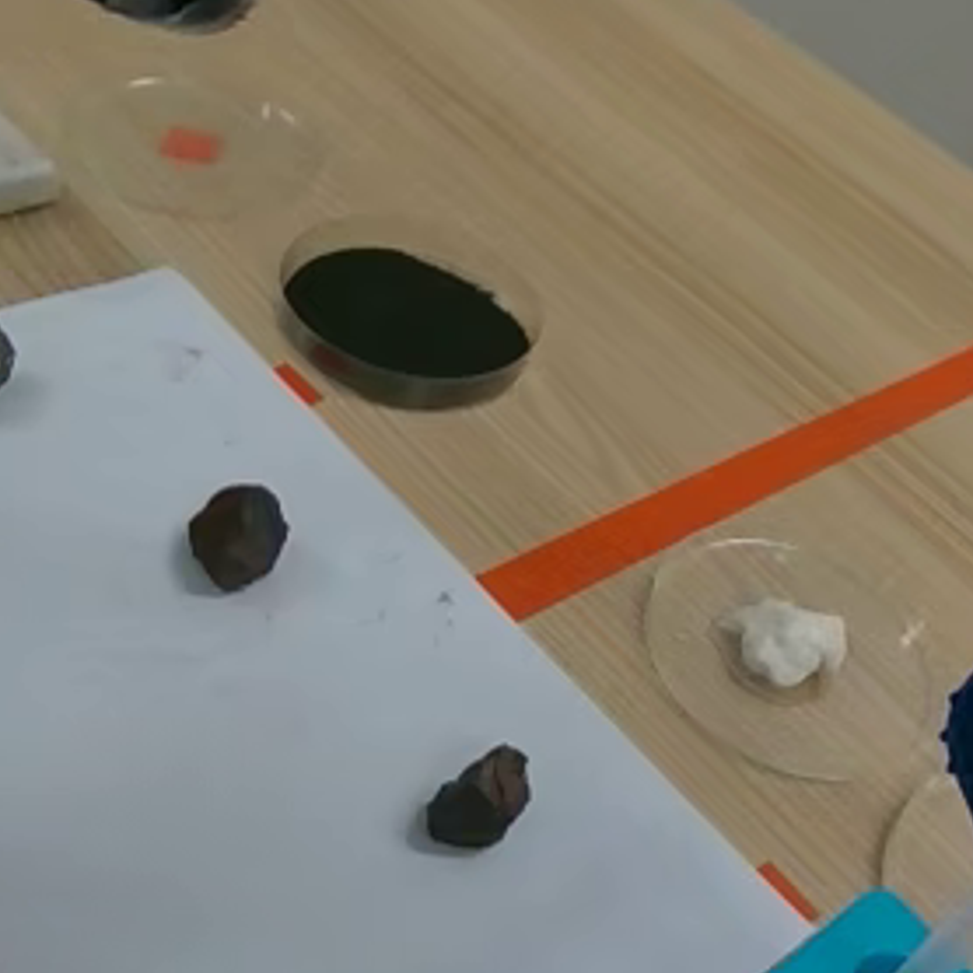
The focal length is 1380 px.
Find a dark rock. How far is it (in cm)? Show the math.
Location: (474, 810)
Edges: (446, 845), (519, 751)
Size in the image = sqrt((519 - 446)^2 + (845 - 751)^2) = 119 px
Physical size: about 2.9 cm
Distance = focal length * physical size / size in the image = 1380 * 2.9 / 119 = 33.6 cm
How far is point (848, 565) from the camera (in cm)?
44.2
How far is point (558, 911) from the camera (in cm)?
33.3
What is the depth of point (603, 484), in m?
0.437
